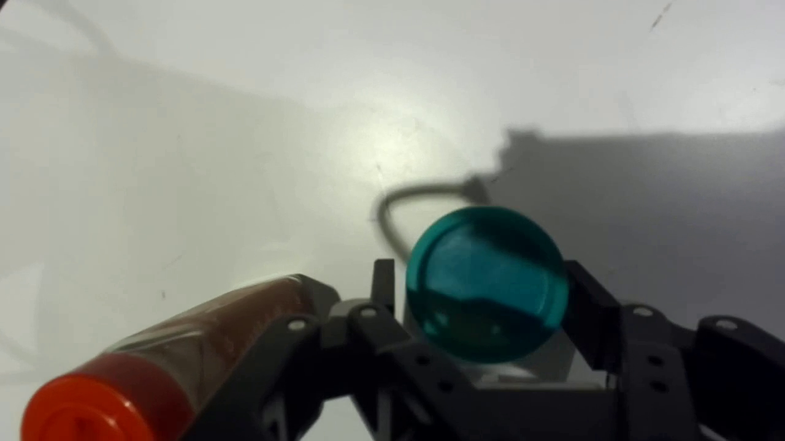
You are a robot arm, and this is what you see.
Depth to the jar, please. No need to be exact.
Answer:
131 mm.
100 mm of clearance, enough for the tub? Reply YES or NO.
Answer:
YES.
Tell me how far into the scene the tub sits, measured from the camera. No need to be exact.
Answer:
143 mm.
